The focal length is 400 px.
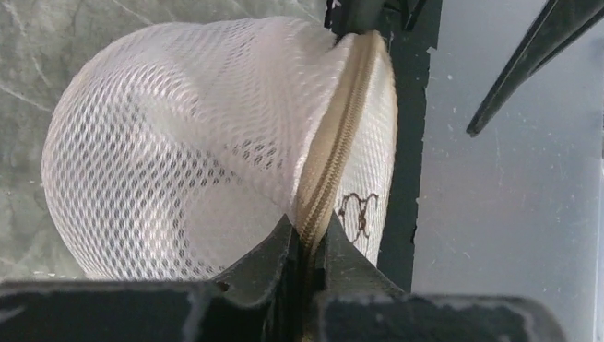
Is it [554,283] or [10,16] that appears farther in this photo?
[554,283]

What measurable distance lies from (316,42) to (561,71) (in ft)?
1.619

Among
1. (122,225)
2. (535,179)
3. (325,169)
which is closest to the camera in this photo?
(325,169)

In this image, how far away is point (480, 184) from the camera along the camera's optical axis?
0.412 metres

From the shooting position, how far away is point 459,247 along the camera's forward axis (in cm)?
39.2

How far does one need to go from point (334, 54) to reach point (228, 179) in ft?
0.202

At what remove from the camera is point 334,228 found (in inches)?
4.55

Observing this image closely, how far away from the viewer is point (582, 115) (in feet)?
1.760

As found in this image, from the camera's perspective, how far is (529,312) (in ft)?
0.105

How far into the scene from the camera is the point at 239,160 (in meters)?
0.142

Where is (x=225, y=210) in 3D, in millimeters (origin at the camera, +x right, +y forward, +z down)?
(-28, 148, 14)

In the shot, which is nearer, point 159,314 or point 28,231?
point 159,314

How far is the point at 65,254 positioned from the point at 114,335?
0.756 feet

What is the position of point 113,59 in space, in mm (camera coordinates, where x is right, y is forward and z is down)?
(-85, 186, -51)

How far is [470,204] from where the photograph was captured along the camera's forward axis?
1.317 ft

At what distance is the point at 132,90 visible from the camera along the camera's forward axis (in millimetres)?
170

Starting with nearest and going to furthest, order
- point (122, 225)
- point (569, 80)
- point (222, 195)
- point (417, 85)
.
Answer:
1. point (222, 195)
2. point (122, 225)
3. point (417, 85)
4. point (569, 80)

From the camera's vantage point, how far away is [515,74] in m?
0.137

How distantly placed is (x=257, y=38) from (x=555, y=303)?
0.523 m

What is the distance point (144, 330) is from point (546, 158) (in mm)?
556

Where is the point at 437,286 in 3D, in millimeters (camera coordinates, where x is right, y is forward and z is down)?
(130, 374, 111)

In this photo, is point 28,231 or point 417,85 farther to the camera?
point 417,85

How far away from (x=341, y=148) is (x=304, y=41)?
62 mm
